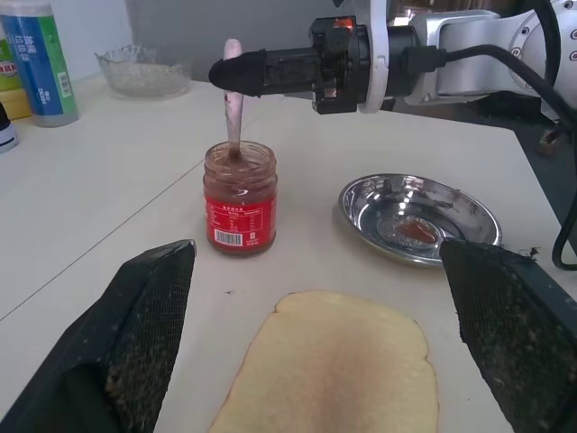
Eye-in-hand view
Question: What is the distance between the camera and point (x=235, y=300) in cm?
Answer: Roughly 25.3 cm.

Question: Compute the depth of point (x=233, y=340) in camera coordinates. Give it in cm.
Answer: 22.5 cm, roughly.

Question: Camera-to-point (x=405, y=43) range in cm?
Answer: Somewhere near 21.6 cm.

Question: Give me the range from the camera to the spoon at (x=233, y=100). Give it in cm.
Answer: 22.7 cm.

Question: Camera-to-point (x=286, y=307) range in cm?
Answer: Its depth is about 23.4 cm.

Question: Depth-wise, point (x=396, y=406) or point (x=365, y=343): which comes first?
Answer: Should be point (x=396, y=406).

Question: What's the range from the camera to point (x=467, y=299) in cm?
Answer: Roughly 8.5 cm from the viewpoint.

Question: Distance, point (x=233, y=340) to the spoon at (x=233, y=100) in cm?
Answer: 15.2 cm or so.

